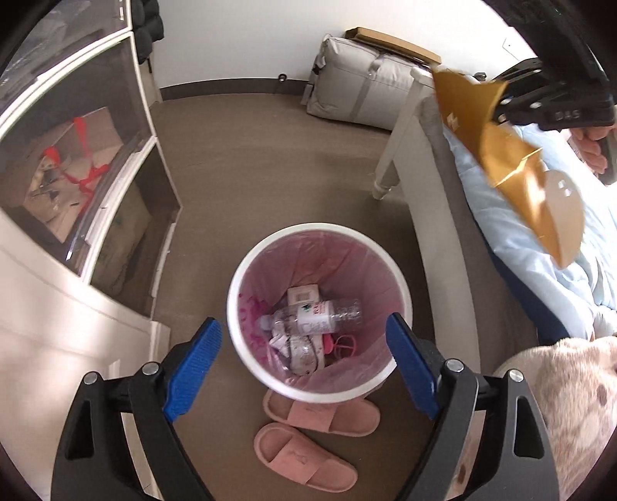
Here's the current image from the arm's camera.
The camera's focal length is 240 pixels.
**Question:** How far is it from the spot at (161, 320) over to the small white carton at (303, 295) in cm? Tell me briefly.
**Answer:** Roughly 38.2 centimetres.

**Question:** Out of the small white carton at (303, 295) and the pink liner at (273, 276), which is closer in? Tell me briefly.
**Answer:** Should be the pink liner.

**Question:** which one is more distant the spot at (161, 320) or the spot at (433, 301)
Tell me briefly.
**Answer:** It would be the spot at (161, 320).

**Question:** Please estimate how far the spot at (135, 287) lies from the spot at (147, 374). I need it in cm. Tell me briefly.
**Answer:** My estimate is 60.0 centimetres.

**Question:** The spot at (211, 168) or the spot at (147, 374): which one is farther away from the camera? Tell me briefly.
**Answer:** That would be the spot at (211, 168).

**Question:** From this vantage point, how far off is the spot at (135, 287) in cm? Tell me briefly.
**Answer:** The spot at (135, 287) sits about 51.1 centimetres away.

